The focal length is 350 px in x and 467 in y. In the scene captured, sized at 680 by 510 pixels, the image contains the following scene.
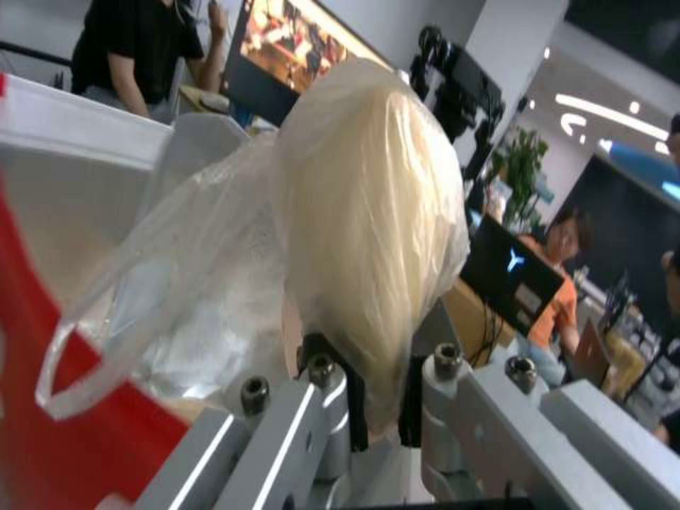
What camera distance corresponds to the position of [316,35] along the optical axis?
4.153 feet

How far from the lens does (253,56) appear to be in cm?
123.2

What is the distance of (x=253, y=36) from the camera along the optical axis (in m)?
1.21

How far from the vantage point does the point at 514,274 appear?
138.4 cm

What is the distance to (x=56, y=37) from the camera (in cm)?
226.5

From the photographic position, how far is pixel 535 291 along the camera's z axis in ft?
4.47

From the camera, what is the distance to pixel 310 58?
129.4 centimetres
